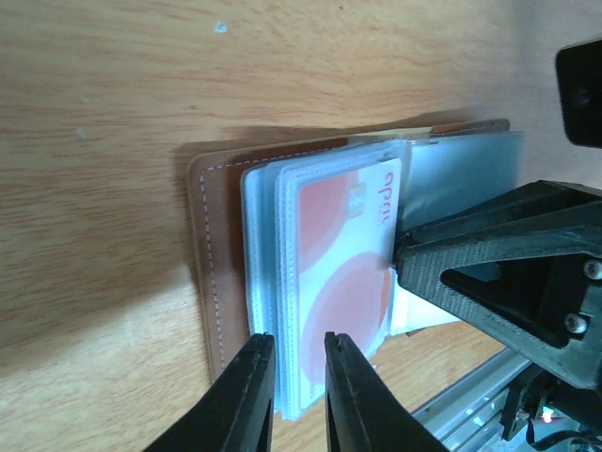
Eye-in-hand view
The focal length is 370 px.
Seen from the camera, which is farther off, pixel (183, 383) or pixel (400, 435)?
pixel (183, 383)

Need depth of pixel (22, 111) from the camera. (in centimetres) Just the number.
7.7

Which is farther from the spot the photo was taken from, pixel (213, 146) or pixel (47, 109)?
pixel (213, 146)

